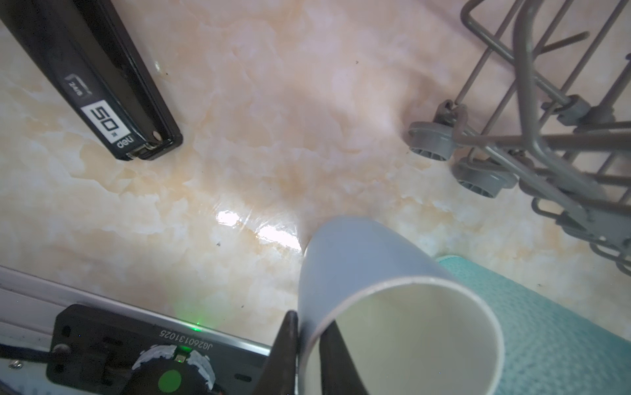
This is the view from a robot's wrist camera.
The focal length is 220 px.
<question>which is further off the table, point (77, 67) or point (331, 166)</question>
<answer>Point (77, 67)</answer>
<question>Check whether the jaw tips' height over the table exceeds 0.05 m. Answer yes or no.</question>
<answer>Yes</answer>
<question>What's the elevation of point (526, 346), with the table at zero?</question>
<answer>0.086 m</answer>
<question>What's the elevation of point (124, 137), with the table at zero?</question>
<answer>0.034 m</answer>
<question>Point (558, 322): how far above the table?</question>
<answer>0.082 m</answer>
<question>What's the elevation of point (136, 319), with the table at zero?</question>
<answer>0.000 m</answer>
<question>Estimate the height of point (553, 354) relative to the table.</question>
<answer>0.093 m</answer>
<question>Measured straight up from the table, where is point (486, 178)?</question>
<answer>0.031 m</answer>
